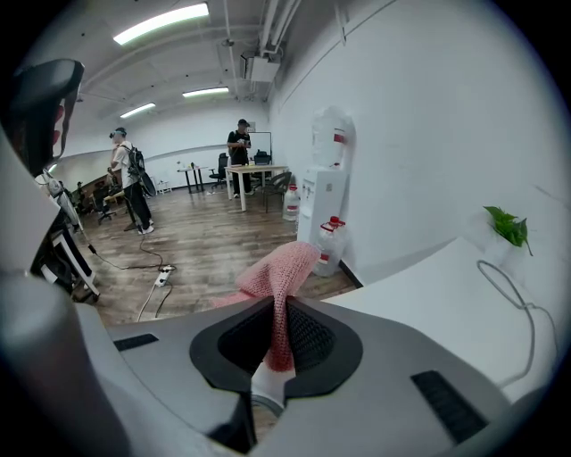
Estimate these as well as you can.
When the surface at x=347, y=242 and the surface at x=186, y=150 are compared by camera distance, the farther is the surface at x=186, y=150.
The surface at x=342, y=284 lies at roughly 42 inches from the camera.
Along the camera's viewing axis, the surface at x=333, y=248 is 40 inches out.
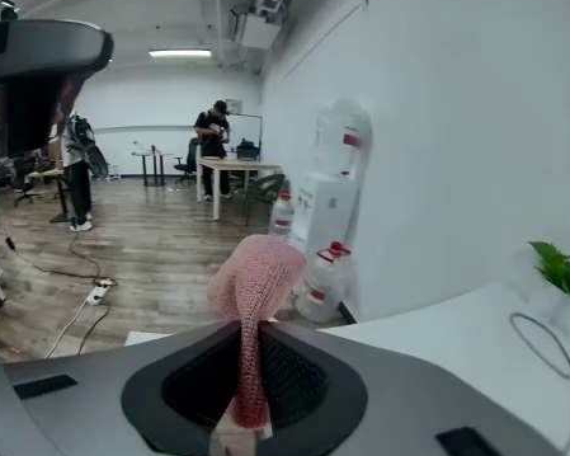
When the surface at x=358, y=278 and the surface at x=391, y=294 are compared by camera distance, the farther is the surface at x=358, y=278.
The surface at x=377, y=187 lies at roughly 41 inches from the camera.
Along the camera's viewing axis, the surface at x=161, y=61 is 128 inches out.
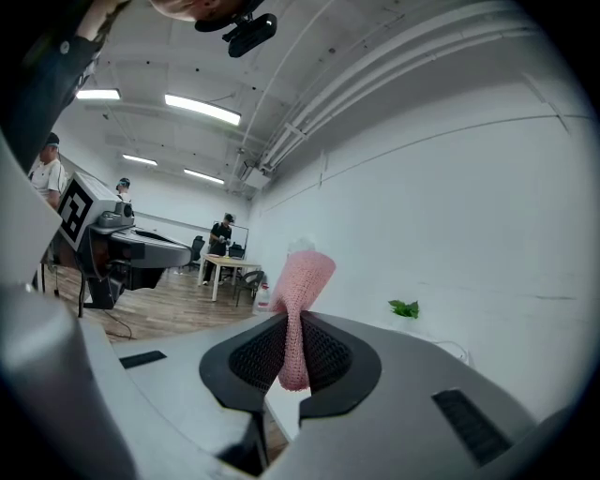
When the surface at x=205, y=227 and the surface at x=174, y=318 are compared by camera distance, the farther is the surface at x=205, y=227.
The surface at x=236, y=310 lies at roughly 87 inches from the camera.
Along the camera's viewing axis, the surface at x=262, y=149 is 115 inches out.
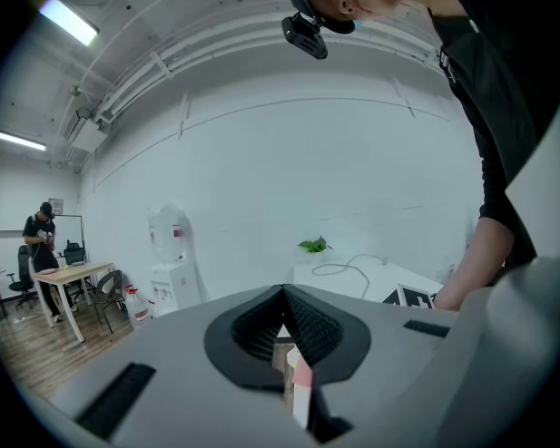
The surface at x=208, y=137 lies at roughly 42 inches from the camera.
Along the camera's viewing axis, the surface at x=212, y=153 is 42 inches out.
